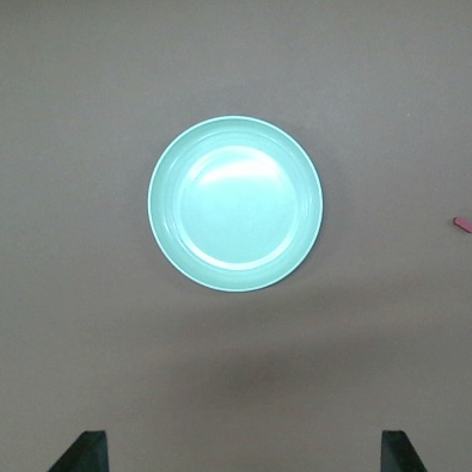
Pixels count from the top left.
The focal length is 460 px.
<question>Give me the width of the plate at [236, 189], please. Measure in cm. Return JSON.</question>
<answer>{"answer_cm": 19.6}</answer>
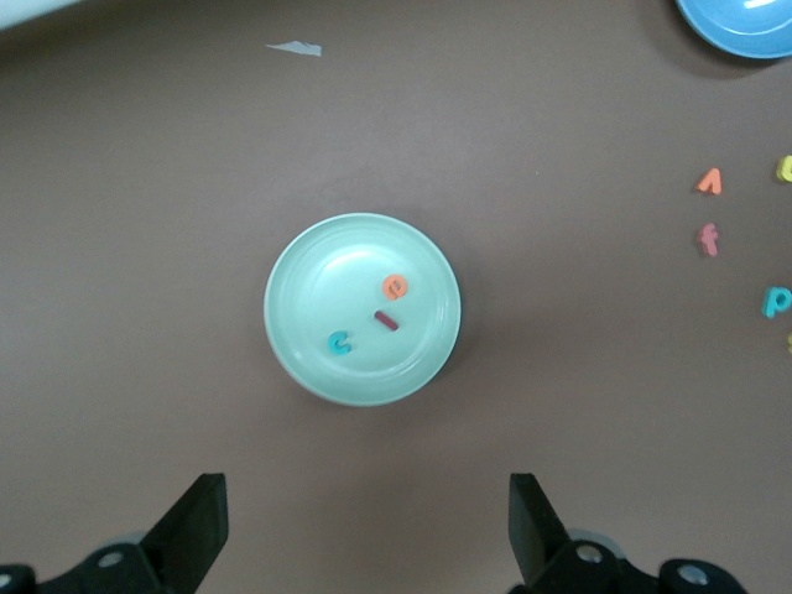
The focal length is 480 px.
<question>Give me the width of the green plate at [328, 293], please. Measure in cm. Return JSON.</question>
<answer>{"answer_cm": 19.7}</answer>
